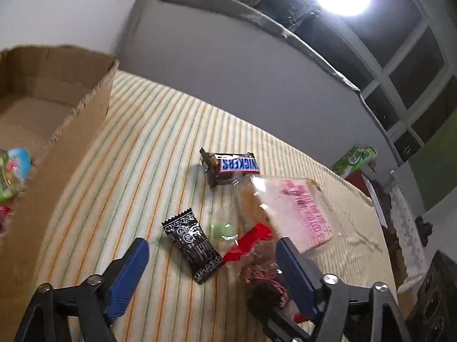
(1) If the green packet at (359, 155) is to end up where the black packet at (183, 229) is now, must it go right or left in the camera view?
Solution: Left.
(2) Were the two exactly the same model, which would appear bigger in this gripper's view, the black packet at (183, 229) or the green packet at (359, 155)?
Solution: The black packet.
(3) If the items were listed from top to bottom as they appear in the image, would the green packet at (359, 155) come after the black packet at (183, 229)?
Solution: No.
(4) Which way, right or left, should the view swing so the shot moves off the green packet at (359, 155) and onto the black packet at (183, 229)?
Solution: Left.
